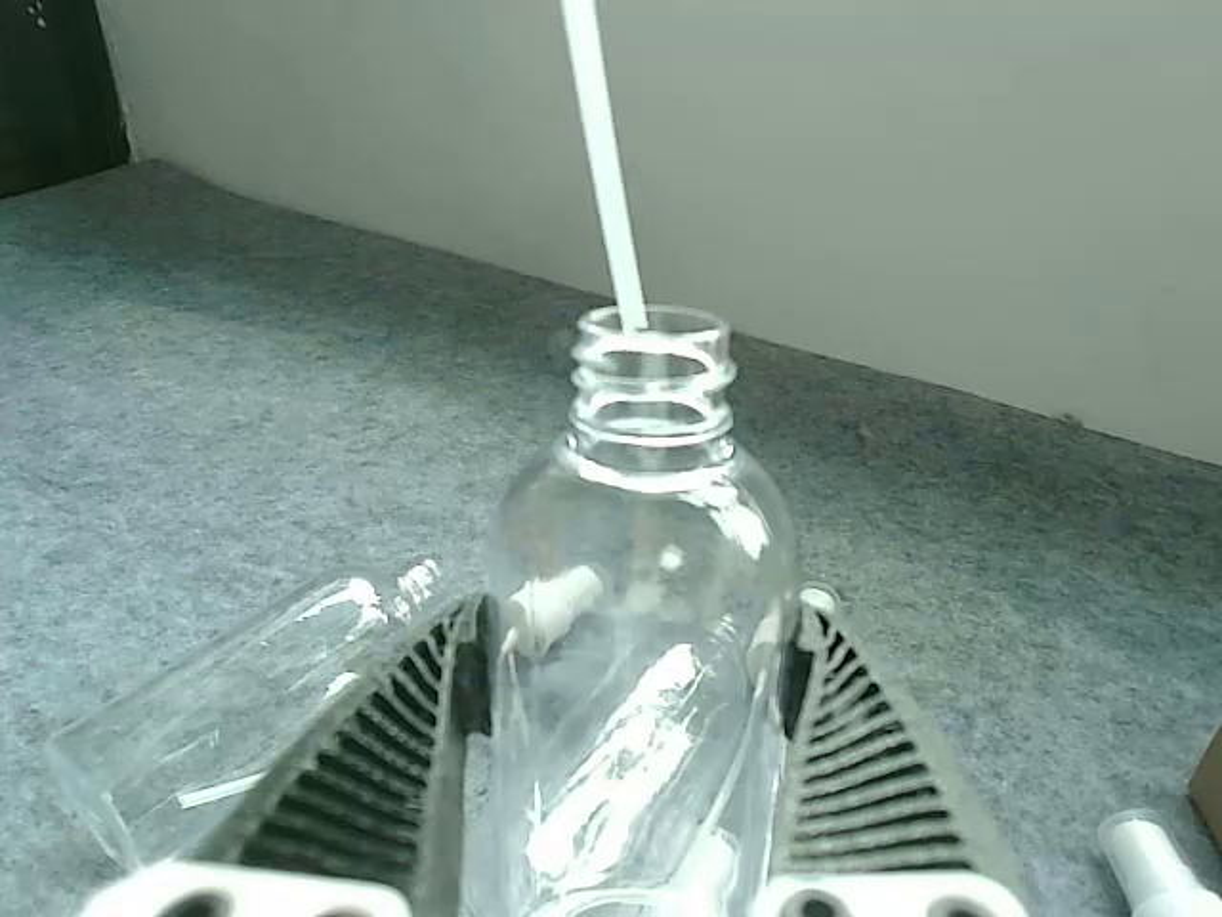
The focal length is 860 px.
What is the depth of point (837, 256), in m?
0.45
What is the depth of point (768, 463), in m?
0.39
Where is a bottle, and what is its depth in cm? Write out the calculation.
Position in the image: (642, 558)
Opposite edges: (495, 612), (795, 612)
Span in the image = 795 - 495 = 300 px
Actual span ~ 4.2 cm
Distance from the camera = focal length * actual span / span in the image = 860 * 4.2 / 300 = 12.0 cm
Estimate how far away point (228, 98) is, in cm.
60.3
